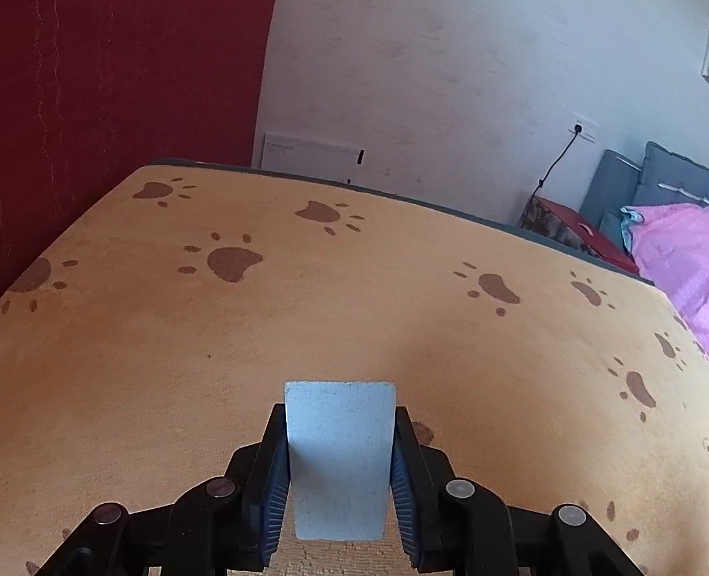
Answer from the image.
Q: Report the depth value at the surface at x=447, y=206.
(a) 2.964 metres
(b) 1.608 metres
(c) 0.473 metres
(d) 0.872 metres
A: (b) 1.608 metres
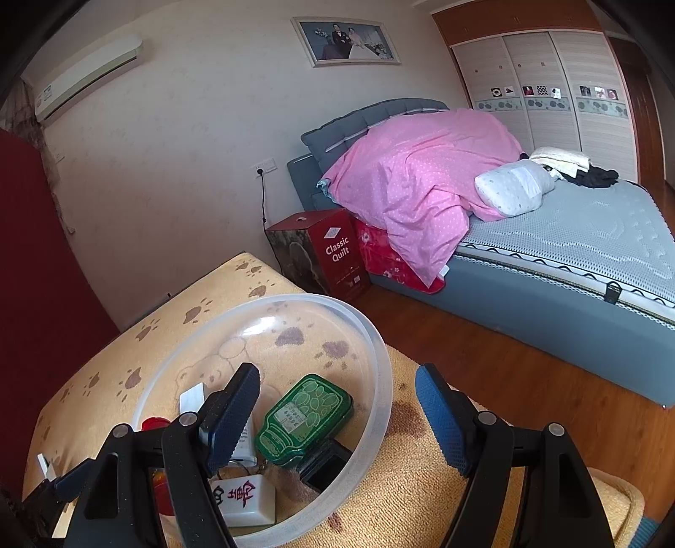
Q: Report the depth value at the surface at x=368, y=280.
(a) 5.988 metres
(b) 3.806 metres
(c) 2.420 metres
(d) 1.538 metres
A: (d) 1.538 metres
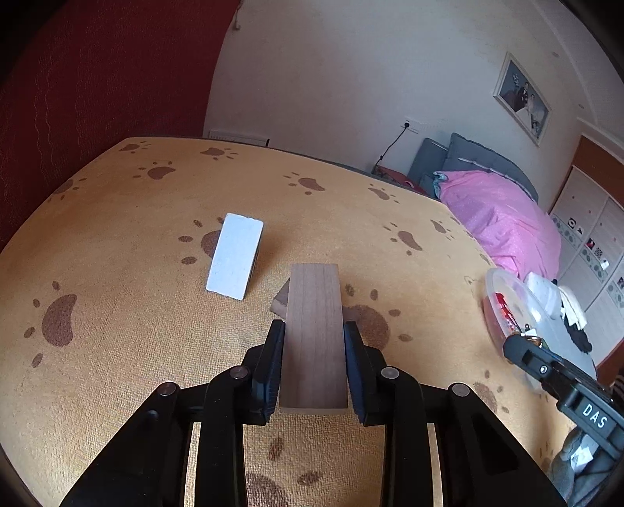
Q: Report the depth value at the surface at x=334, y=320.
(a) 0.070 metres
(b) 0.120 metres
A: (b) 0.120 metres
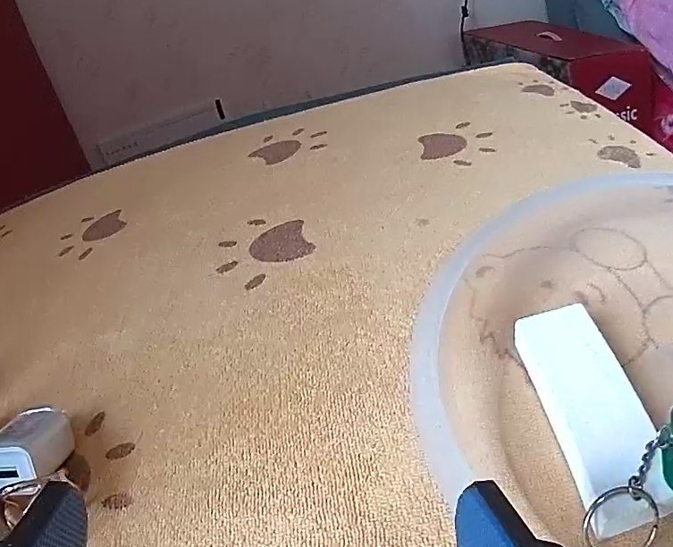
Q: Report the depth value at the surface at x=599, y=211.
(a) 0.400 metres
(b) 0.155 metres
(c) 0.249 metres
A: (c) 0.249 metres
